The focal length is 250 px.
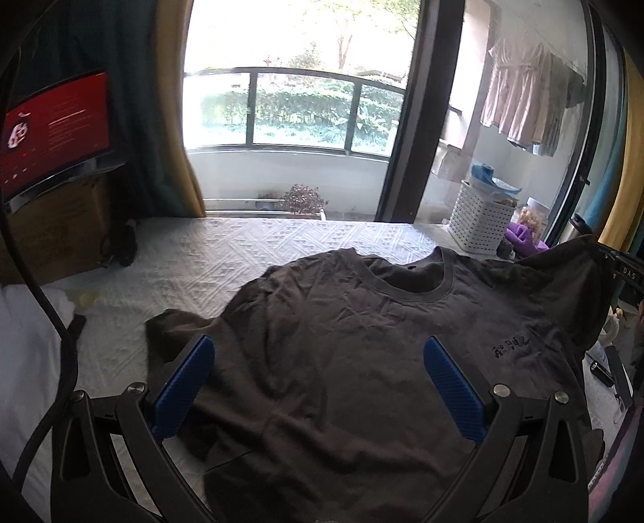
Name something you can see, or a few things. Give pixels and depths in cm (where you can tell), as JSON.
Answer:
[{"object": "raised sleeve", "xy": [580, 274]}, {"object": "red monitor", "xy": [52, 129]}, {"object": "dark brown T-shirt", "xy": [354, 354], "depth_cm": 23.1}, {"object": "white perforated basket", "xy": [479, 221], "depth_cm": 38.1}, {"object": "white textured table cover", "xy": [226, 258], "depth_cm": 32.2}]

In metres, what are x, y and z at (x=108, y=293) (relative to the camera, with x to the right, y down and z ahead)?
(-0.267, 0.035, 0.227)

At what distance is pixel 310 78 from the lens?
138.4 centimetres

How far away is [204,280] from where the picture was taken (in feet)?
0.93

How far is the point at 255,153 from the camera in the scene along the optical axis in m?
1.59

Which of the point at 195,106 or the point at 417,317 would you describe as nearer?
the point at 417,317

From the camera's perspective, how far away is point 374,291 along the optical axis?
30.7 cm

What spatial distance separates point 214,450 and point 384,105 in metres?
2.08

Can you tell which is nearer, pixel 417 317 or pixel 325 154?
pixel 417 317

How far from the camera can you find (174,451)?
12.8 centimetres

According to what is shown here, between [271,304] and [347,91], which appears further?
[347,91]

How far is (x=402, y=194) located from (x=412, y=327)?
12.54 inches

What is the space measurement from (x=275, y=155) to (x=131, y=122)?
5.010 feet

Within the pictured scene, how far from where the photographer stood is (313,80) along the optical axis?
1.40m

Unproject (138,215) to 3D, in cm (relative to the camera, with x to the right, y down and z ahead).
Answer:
(-32.6, -9.0, 35.0)

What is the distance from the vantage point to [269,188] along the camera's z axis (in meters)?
1.76

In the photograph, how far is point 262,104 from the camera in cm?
145.5

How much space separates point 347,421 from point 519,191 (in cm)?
44.5
